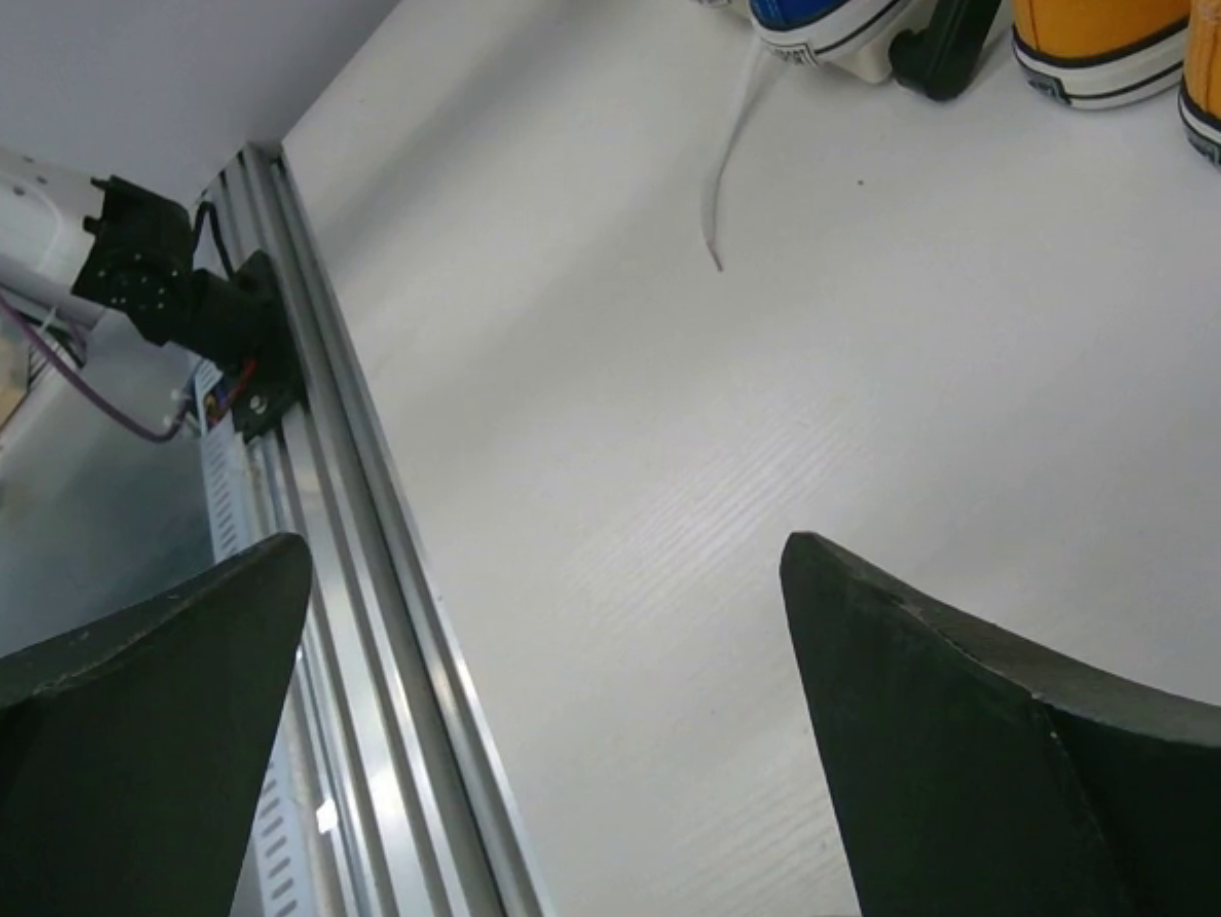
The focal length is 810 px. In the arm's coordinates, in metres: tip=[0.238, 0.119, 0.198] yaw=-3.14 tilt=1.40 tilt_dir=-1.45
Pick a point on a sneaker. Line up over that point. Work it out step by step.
Sneaker: at (1100, 9)
Where the gripper would land: (845, 708)
Error right in the image: about 0.140 m
Error up in the image: about 0.210 m
Image right, in the arm's axes = (cos(yaw), sin(yaw)) = (cos(-3.14), sin(-3.14)) = (-1.000, -0.002)
Image up, in the arm's axes = (-sin(yaw), cos(yaw)) = (0.002, -1.000)
Move = error right * image right + error up * image up = 0.140 * (-1.000, -0.002) + 0.210 * (0.002, -1.000) = (-0.140, -0.210) m
New position = tip + move = (0.238, 0.119) + (-0.140, -0.210) = (0.098, -0.091) m
Length of the move = sqrt((-0.140)^2 + (-0.210)^2) = 0.252 m
Lined up before moving (within 0.02 m)? 0.252 >= 0.02, so no
